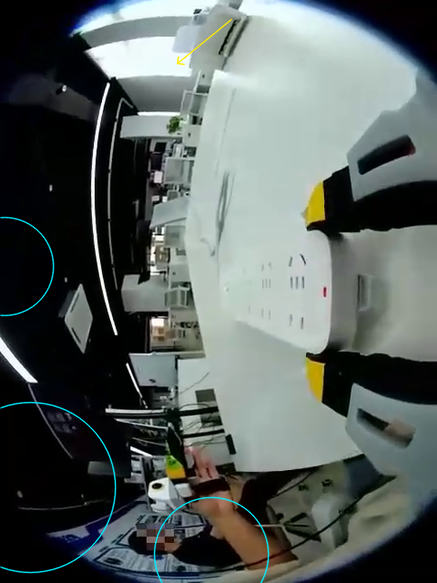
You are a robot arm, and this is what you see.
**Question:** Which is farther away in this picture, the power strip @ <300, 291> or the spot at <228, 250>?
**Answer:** spot at <228, 250>

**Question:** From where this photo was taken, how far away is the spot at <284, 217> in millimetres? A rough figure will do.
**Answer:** 186

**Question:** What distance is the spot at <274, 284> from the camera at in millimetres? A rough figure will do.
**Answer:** 131

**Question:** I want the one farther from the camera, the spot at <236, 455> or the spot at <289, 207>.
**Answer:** spot at <236, 455>

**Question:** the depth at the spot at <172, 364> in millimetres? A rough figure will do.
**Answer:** 2389

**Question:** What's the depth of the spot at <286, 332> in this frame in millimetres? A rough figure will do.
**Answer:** 116

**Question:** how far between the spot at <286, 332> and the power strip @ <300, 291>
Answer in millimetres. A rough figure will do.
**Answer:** 30

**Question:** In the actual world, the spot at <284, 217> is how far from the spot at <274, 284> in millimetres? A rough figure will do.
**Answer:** 98

